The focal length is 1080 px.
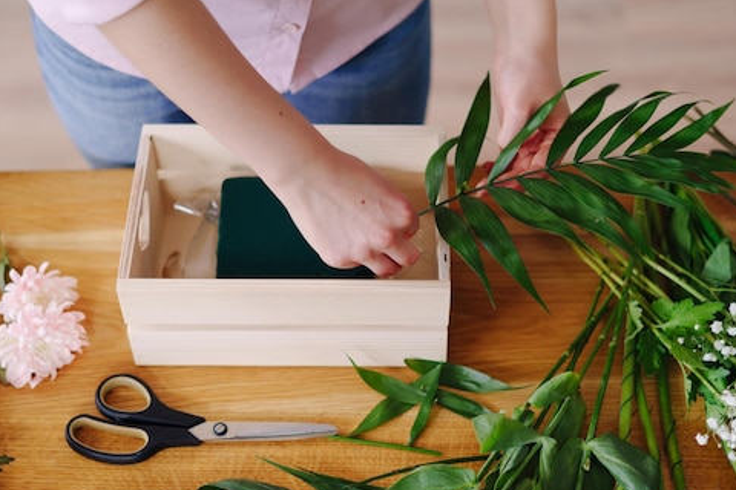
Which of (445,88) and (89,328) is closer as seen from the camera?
(89,328)

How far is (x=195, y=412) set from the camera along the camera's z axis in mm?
1089

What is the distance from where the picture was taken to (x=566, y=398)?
1.01 metres

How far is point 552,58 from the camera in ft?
3.85

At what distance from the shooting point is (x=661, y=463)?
105 cm

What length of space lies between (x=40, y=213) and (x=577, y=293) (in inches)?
24.4

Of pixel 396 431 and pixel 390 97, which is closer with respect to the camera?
pixel 396 431

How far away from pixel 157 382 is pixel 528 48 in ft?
1.73

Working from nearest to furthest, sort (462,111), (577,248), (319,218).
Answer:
(319,218), (577,248), (462,111)

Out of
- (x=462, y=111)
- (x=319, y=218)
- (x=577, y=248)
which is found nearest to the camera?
(x=319, y=218)

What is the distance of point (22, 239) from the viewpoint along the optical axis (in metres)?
1.23

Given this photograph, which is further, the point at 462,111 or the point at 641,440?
the point at 462,111

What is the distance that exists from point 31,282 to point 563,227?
549 mm

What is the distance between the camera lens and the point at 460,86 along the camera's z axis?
2526 mm

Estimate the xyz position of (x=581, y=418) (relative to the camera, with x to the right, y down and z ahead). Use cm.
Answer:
(20, 16, 101)

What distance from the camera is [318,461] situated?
3.45 feet

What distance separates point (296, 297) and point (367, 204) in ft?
0.37

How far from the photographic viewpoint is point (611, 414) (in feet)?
3.56

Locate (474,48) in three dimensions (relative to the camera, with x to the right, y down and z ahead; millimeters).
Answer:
(254, -470, 2584)

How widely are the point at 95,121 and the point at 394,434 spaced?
580 mm

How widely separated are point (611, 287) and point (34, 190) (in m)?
0.67

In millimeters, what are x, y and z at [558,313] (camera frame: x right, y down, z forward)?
(207, 74, 1170)

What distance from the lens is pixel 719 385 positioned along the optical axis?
984 millimetres
